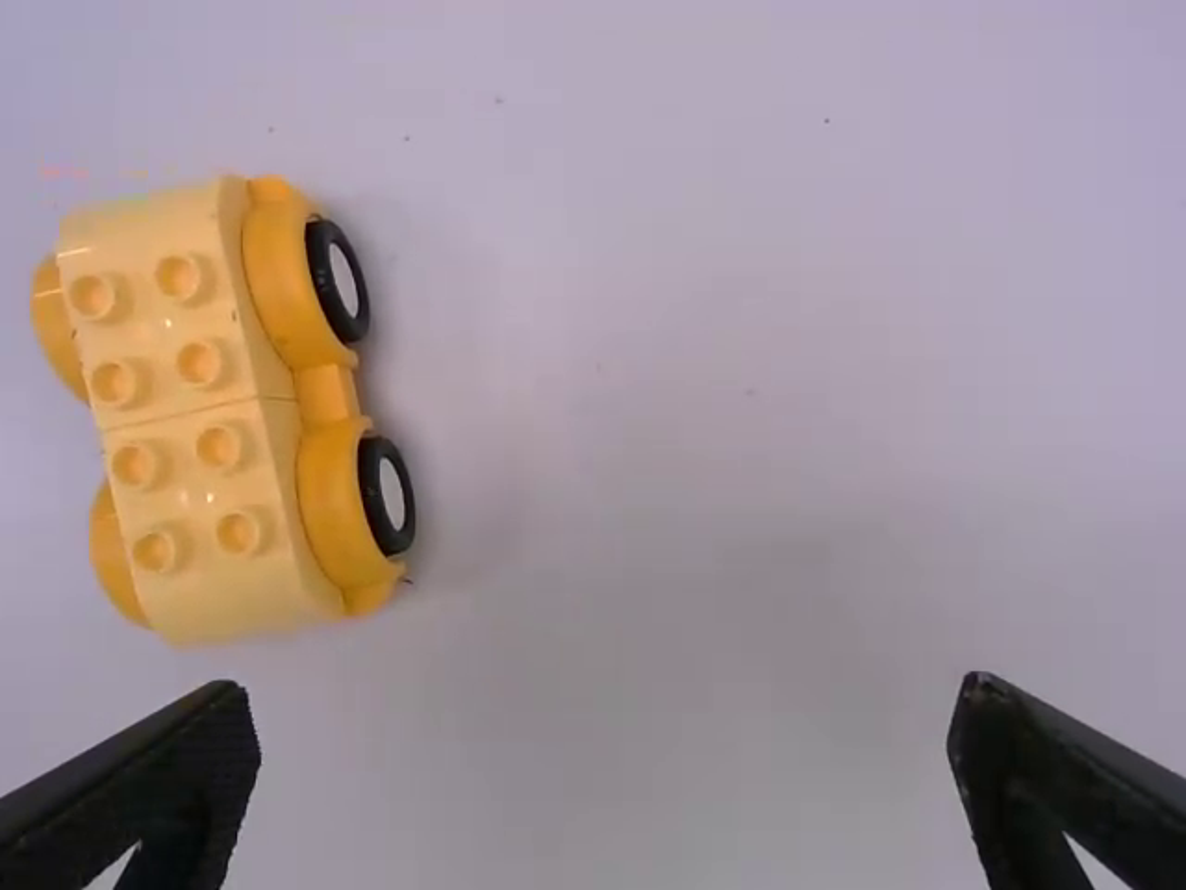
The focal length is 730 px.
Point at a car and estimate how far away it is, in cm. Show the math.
Pixel: (206, 418)
Opposite edges: (174, 192), (273, 630)
Apparent size = sqrt((273 - 174)^2 + (630 - 192)^2) = 449 px
True size ≈ 8.7 cm
Depth = focal length * true size / apparent size = 730 * 8.7 / 449 = 14.1 cm
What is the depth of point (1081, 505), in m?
0.18
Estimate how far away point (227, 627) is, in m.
0.14
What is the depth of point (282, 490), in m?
0.14
